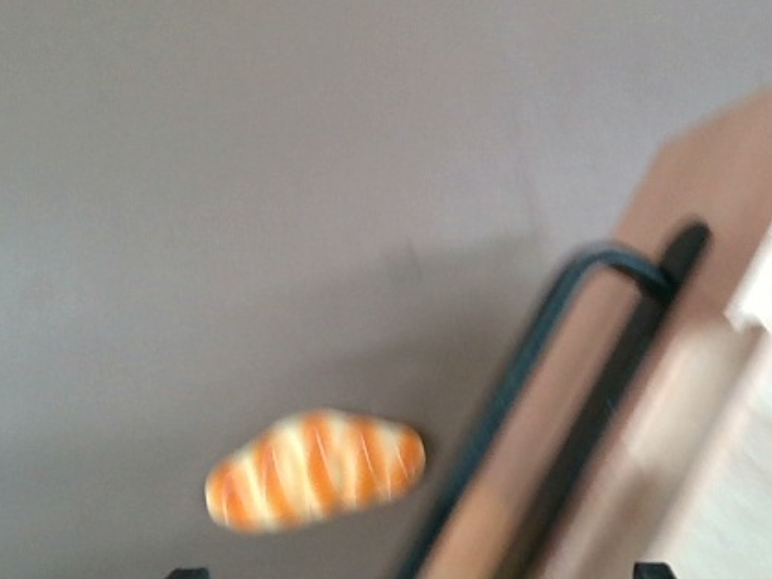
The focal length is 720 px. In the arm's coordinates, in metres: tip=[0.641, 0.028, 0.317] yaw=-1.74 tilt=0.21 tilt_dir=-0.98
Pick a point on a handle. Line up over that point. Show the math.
Handle: at (459, 484)
Going straight down, the gripper lands at: (376, 388)
Gap right in the image ~ 0.016 m
Gap up in the image ~ 0.002 m
Image right, in the arm's axes = (cos(yaw), sin(yaw)) = (cos(-1.74), sin(-1.74)) = (-0.168, -0.986)
Image up, in the arm's axes = (-sin(yaw), cos(yaw)) = (0.986, -0.168)
Move = gap right * image right + gap up * image up = 0.016 * (-0.168, -0.986) + 0.002 * (0.986, -0.168) = (-0.001, -0.016) m
Goal = tip + move = (0.641, 0.028) + (-0.001, -0.016) = (0.640, 0.012) m
Distance to move = sqrt((-0.001)**2 + (-0.016)**2) = 0.016 m
Lined up before the move (within 0.02 m)? 0.016 < 0.02, so yes
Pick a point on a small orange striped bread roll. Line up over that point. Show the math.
Small orange striped bread roll: at (319, 469)
Going straight down, the gripper lands at: (376, 388)
Gap right in the image ~ -0.036 m
Gap up in the image ~ -0.045 m
Image right, in the arm's axes = (cos(yaw), sin(yaw)) = (cos(-1.74), sin(-1.74)) = (-0.168, -0.986)
Image up, in the arm's axes = (-sin(yaw), cos(yaw)) = (0.986, -0.168)
Move = gap right * image right + gap up * image up = -0.036 * (-0.168, -0.986) + (-0.045) * (0.986, -0.168) = (-0.038, 0.043) m
Goal = tip + move = (0.641, 0.028) + (-0.038, 0.043) = (0.603, 0.071) m
Distance to move = sqrt((-0.038)**2 + 0.043**2) = 0.057 m
Lined up before the move (within 0.02 m)? 0.057 >= 0.02, so no
